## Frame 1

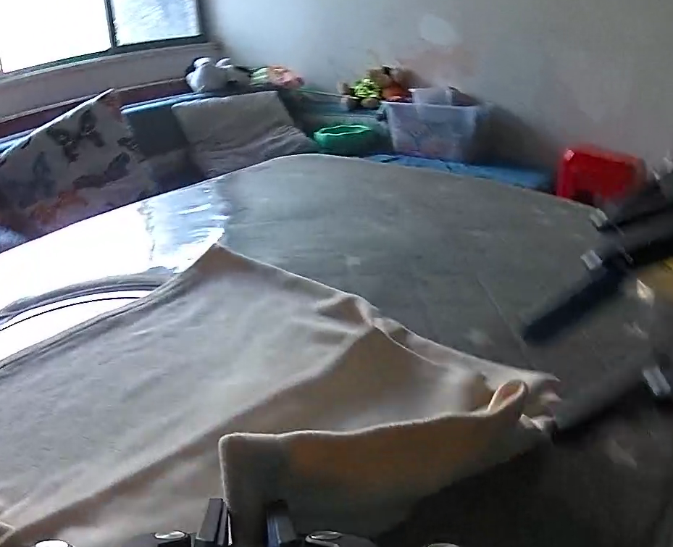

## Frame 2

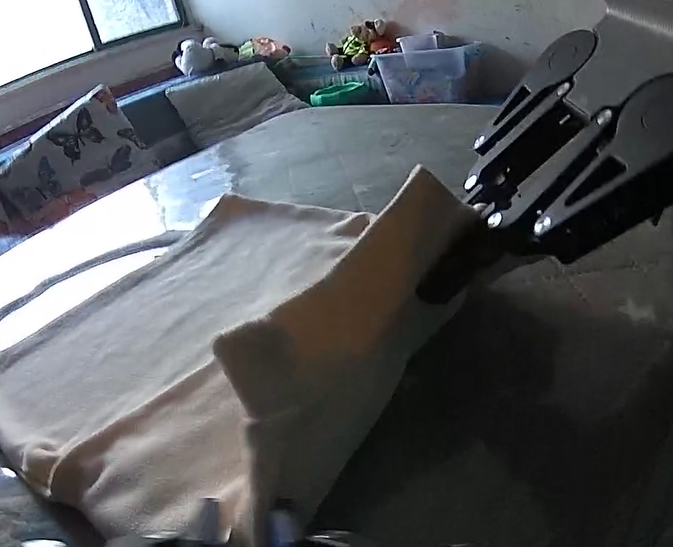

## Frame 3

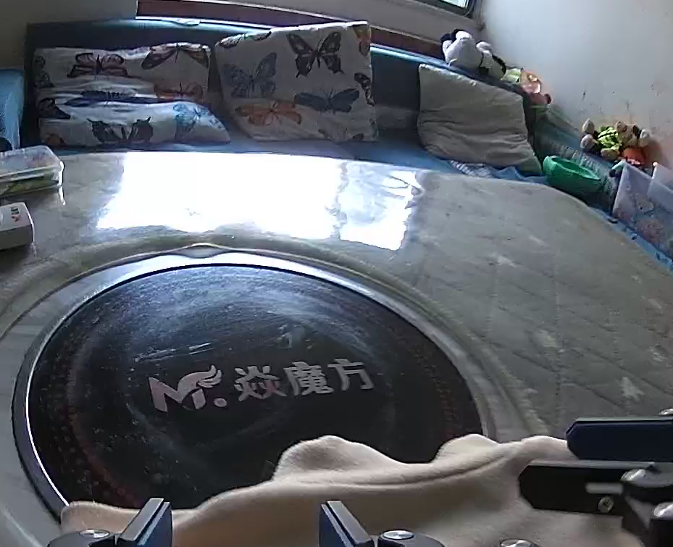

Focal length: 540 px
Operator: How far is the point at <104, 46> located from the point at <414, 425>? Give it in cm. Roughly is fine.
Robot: 186
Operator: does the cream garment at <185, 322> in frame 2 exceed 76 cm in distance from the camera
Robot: no
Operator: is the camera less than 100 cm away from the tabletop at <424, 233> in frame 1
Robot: yes
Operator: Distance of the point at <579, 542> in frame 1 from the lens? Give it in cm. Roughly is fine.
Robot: 19
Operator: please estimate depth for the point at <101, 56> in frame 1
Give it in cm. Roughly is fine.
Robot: 278
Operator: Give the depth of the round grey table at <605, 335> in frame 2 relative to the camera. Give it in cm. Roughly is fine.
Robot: 24
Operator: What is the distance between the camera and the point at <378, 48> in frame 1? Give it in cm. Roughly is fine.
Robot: 258
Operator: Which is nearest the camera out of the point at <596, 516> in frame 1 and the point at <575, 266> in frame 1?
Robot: point at <596, 516> in frame 1
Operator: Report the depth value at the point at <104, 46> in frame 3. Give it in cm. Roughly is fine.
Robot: 166
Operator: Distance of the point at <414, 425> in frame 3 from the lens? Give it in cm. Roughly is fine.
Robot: 26
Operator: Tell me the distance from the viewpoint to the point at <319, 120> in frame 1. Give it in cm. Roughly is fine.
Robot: 273
